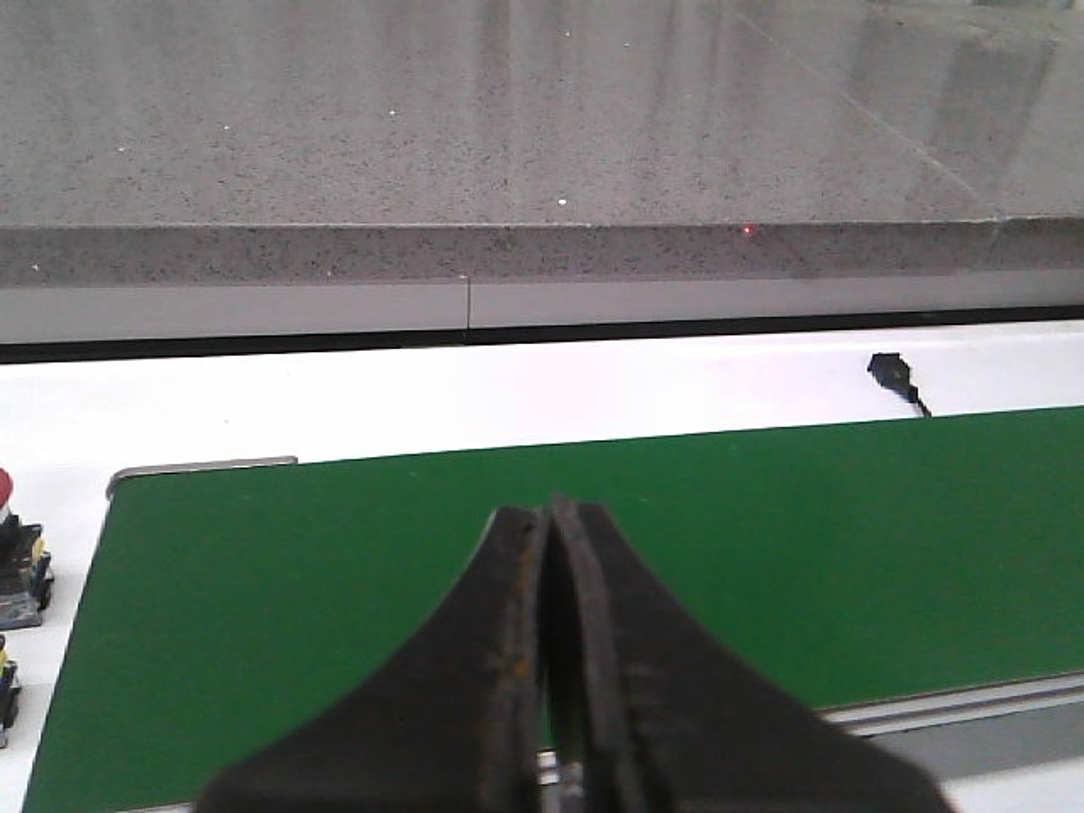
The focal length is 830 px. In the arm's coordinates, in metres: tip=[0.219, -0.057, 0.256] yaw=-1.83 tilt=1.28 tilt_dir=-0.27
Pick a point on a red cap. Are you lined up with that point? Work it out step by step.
Red cap: at (4, 490)
Spot straight below the gripper: below the image
Gap right in the image ≈ -0.212 m
Gap up in the image ≈ 0.180 m
Image right, in the arm's axes = (cos(yaw), sin(yaw)) = (cos(-1.83), sin(-1.83)) = (-0.256, -0.967)
Image up, in the arm's axes = (-sin(yaw), cos(yaw)) = (0.967, -0.256)
Move = gap right × image right + gap up × image up = -0.212 × (-0.256, -0.967) + 0.180 × (0.967, -0.256) = (0.228, 0.159) m
Goal = tip + move = (0.219, -0.057) + (0.228, 0.159) = (0.447, 0.102) m
Distance to move = √(0.228² + 0.159²) = 0.278 m
Lined up (within 0.02 m)? 0.278 ≥ 0.02, so no
